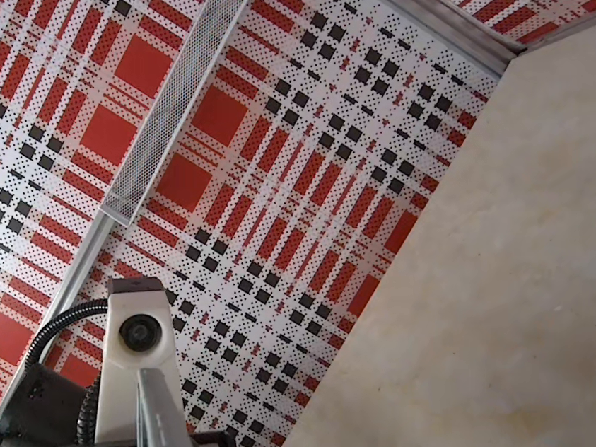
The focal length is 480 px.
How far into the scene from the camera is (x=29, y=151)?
0.693 meters

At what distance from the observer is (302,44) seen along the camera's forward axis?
799mm

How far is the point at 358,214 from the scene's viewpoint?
83.3 centimetres

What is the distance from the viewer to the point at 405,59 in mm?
842

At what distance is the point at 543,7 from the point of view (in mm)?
758

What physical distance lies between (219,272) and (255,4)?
400 mm

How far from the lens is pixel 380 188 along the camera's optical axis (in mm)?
841

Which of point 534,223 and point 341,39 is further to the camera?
point 341,39

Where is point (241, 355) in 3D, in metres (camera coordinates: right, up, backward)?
(-0.100, -0.210, -0.795)

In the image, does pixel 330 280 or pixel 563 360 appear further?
pixel 330 280

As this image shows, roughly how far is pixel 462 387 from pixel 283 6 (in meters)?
0.577

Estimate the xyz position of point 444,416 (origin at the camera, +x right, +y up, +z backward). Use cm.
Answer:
(13.6, -18.0, -50.3)

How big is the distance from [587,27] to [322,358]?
1.807 ft

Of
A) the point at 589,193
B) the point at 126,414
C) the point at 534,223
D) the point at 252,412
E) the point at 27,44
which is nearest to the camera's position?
the point at 126,414

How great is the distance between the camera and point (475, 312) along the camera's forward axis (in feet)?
1.827

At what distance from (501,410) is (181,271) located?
48.3 centimetres

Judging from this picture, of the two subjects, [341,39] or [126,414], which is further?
[341,39]

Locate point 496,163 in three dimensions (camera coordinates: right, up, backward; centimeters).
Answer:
(23.6, 6.7, -68.7)

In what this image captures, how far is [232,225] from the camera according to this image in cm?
78.2

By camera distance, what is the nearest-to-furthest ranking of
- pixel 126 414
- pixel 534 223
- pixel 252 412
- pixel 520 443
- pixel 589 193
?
pixel 126 414, pixel 520 443, pixel 589 193, pixel 534 223, pixel 252 412

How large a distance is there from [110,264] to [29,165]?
0.197 meters

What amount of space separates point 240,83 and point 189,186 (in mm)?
171

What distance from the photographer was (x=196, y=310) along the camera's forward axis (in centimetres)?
77.2
